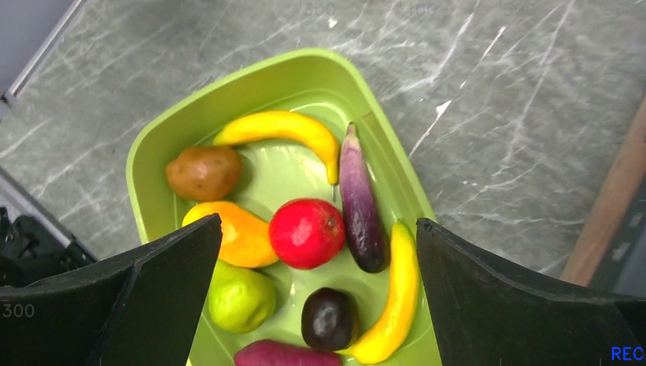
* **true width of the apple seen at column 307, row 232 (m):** 0.078
